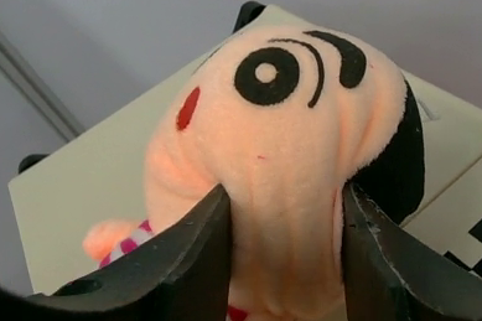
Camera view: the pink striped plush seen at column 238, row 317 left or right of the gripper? Left.
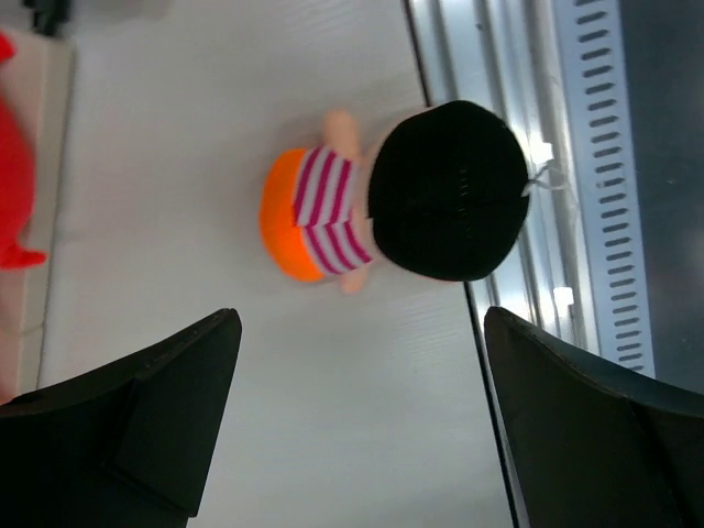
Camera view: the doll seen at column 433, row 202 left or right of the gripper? Right.
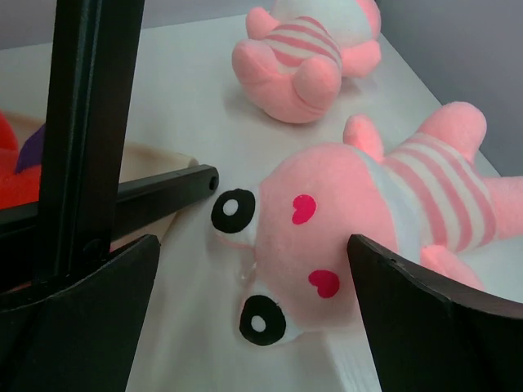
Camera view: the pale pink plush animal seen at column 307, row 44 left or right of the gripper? Right.
